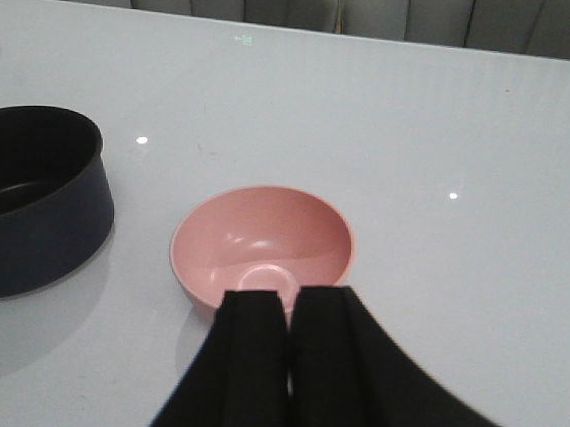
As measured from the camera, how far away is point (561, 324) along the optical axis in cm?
38.1

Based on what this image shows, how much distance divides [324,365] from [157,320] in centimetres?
31.5

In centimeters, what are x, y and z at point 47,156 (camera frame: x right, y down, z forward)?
(-23.4, -5.7, 49.1)

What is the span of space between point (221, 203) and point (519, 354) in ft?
0.800

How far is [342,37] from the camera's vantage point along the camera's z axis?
32.60 inches

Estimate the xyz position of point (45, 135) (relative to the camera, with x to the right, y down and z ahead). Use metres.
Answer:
(-0.230, -0.075, 0.477)

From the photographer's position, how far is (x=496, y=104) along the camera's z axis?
2.112 ft

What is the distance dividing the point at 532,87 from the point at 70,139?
1.915 ft

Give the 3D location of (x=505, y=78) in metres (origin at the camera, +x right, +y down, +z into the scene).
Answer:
(0.307, -0.188, 0.701)

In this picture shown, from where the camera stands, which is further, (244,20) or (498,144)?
(244,20)

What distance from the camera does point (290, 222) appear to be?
0.418 metres

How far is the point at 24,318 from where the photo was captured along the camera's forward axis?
1.256 ft

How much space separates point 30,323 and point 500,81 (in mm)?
637

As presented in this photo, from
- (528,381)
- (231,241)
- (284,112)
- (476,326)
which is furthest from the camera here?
(284,112)

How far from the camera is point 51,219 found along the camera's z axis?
0.367m

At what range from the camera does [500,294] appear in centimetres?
40.3

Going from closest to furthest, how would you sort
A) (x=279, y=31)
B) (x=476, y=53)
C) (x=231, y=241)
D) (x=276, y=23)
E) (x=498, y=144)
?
1. (x=231, y=241)
2. (x=498, y=144)
3. (x=476, y=53)
4. (x=279, y=31)
5. (x=276, y=23)

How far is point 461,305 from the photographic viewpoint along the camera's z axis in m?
0.394

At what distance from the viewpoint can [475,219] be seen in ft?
1.551

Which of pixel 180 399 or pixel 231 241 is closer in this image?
pixel 180 399

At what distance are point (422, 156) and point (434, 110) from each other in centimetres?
11.0

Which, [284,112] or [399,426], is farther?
[284,112]

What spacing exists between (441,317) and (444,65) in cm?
47.3
